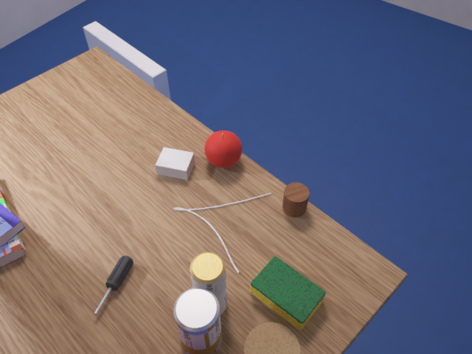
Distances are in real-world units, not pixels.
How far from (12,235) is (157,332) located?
327 mm

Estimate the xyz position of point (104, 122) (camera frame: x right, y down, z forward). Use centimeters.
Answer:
(-30.8, -12.8, 106.2)

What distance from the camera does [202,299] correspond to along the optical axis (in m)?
0.655

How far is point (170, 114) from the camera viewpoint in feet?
3.534

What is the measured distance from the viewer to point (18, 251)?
82.5 cm

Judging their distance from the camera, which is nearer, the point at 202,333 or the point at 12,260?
the point at 202,333

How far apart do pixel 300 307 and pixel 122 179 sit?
45.5 cm

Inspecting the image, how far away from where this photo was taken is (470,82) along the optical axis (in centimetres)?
261.8

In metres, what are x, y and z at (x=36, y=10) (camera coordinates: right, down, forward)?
(-1.282, -1.069, 2.920)

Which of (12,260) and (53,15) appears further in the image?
(53,15)

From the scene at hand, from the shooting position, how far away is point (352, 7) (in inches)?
123.22

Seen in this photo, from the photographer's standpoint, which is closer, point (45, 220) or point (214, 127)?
point (45, 220)

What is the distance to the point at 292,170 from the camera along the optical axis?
220.2cm

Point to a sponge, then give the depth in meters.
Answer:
(287,292), 0.753 meters

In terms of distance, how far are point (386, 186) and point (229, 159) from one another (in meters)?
1.409

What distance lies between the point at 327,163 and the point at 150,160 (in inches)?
55.05

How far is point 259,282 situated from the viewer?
765mm

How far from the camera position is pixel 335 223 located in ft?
2.891
